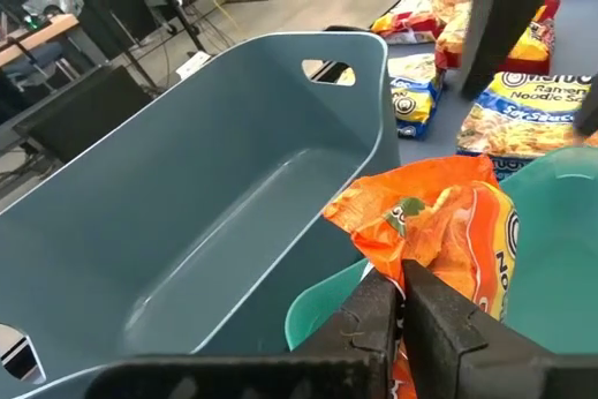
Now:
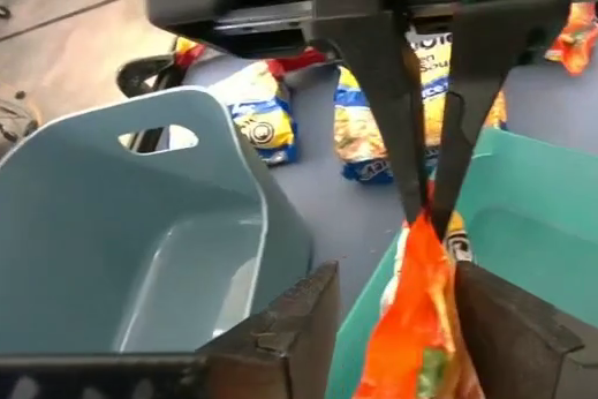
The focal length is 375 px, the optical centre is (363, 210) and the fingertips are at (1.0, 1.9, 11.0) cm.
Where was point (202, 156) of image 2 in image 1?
[352, 96]
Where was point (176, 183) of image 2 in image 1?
[323, 117]
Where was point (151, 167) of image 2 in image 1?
[313, 94]
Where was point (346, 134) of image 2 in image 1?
[472, 127]
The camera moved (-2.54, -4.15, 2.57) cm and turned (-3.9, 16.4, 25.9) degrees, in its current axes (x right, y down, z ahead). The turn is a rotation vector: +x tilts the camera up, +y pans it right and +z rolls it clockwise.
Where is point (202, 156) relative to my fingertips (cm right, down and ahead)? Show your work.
Same point in image 1: (352, 96)
Lens distortion: small
Without the rotation = (352, 96) rotated by (3.9, -16.4, -25.9) degrees = (182, 102)
Disparity in y = 102 - 156 = -54 px
Pixels from centre = 102 - 210 = -108 px
Depth = (focal length * move down - pixels from centre * move ahead) / disparity = (375 * (-4.15) - (-108) * 2.57) / (-54) = (-1556.25 - (-277.56)) / (-54) = -1278.69 / (-54) = 23.7 cm
Right of the camera: about -10.3 cm
Down from the camera: about -3.5 cm
Offset = (right, down, depth) - fingertips = (-10.3, -3.5, 23.7) - (1.0, 1.9, 11.0) = (-11.3, -5.4, 12.7) cm
Would the fingertips close on that exact spot? no
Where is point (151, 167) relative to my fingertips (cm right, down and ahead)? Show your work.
Same point in image 1: (313, 94)
Lens distortion: small
Without the rotation = (313, 94) rotated by (3.9, -16.4, -25.9) degrees = (137, 116)
Disparity in y = 116 - 167 = -51 px
Pixels from centre = 116 - 210 = -94 px
Depth = (focal length * move down - pixels from centre * move ahead) / disparity = (375 * (-4.15) - (-94) * 2.57) / (-51) = (-1556.25 - (-241.58)) / (-51) = -1314.67 / (-51) = 25.8 cm
Right of the camera: about -14.7 cm
Down from the camera: about -3.0 cm
Offset = (right, down, depth) - fingertips = (-14.7, -3.0, 25.8) - (1.0, 1.9, 11.0) = (-15.7, -4.9, 14.8) cm
Would the fingertips close on that exact spot? no
